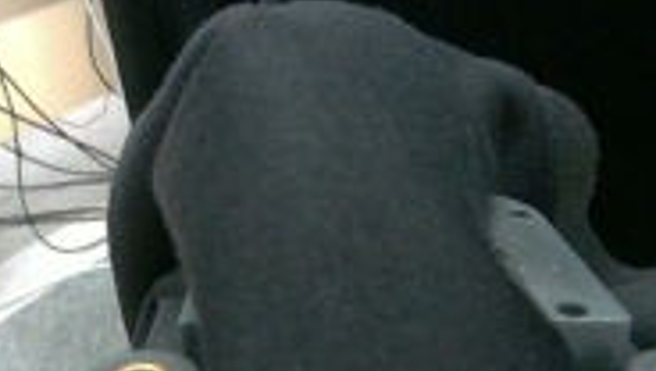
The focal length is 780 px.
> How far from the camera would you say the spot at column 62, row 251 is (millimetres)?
about 1795 millimetres
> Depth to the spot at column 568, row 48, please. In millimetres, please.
about 1050 millimetres
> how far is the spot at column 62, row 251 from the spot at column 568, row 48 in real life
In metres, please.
about 1.250 metres
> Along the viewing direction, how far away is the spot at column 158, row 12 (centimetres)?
about 139.7 centimetres
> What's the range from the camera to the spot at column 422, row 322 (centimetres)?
about 7.4 centimetres
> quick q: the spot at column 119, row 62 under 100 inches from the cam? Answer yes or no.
yes
